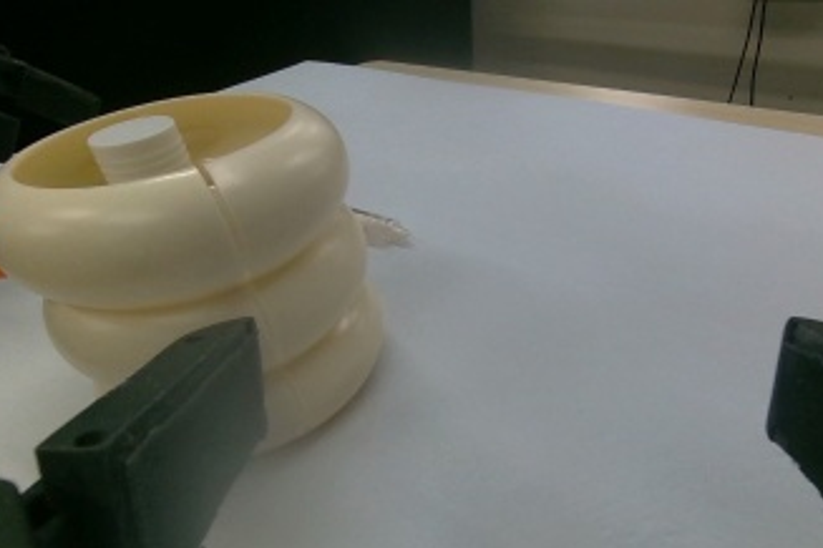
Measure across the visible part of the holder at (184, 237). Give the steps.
Actual size ≈ 12.6 cm
Opposite edges: (82, 123), (353, 394)
Size in the image = √((353 − 82)² + (394 − 123)²) = 383 px
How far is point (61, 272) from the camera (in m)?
0.131
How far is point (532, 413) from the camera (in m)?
0.192
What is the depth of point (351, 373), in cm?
18.9
